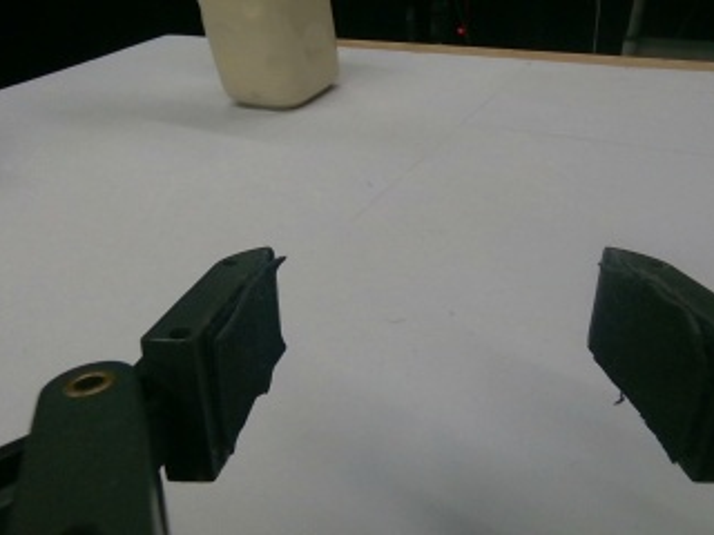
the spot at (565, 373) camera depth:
16cm.
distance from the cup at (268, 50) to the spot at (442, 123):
14cm.
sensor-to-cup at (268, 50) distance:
36cm.
